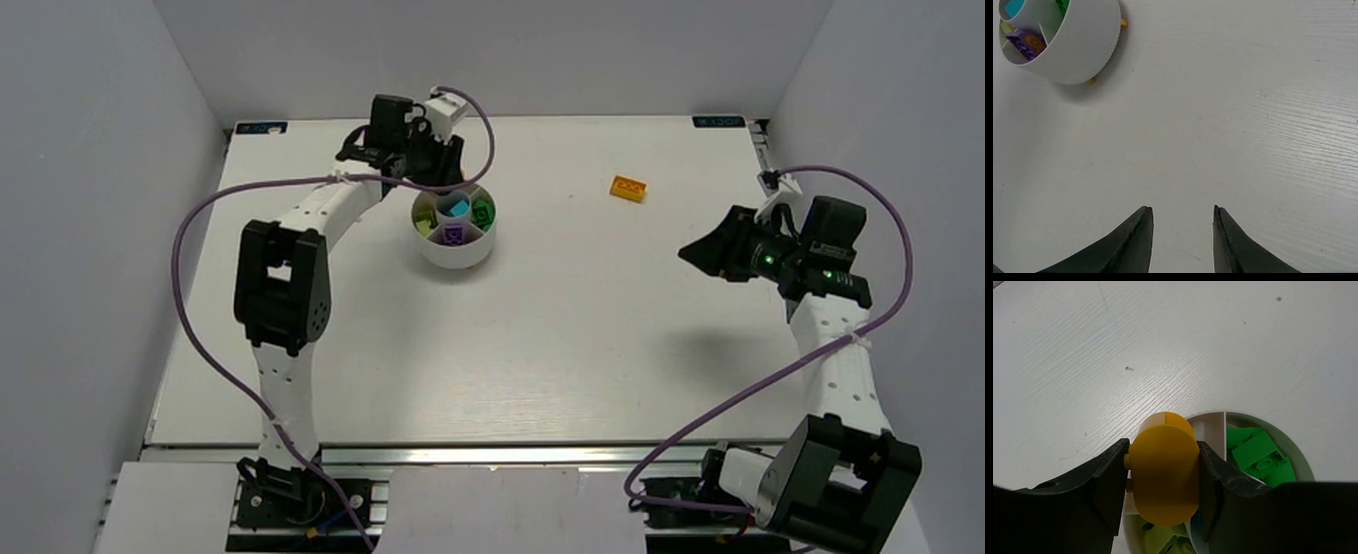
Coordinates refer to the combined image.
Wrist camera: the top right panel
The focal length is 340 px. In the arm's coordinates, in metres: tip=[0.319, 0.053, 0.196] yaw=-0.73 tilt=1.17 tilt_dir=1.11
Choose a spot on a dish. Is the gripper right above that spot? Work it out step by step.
Dish: at (1079, 37)
Spot straight below the gripper: (1297, 231)
Offset right in the picture ~ -0.218 m
Offset up in the picture ~ 0.223 m
Picture right, in the arm's axes = (cos(yaw), sin(yaw)) = (cos(-0.73), sin(-0.73)) = (0.745, -0.667)
Picture up, in the arm's axes = (-sin(yaw), cos(yaw)) = (0.667, 0.745)
Move = offset right * picture right + offset up * picture up = -0.218 * (0.745, -0.667) + 0.223 * (0.667, 0.745) = (-0.014, 0.312) m
Target = tip + move = (0.319, 0.053) + (-0.014, 0.312) = (0.305, 0.365) m
Length of the move = sqrt((-0.014)**2 + 0.312**2) = 0.312 m
Lined up (within 0.02 m)? 0.312 >= 0.02, so no
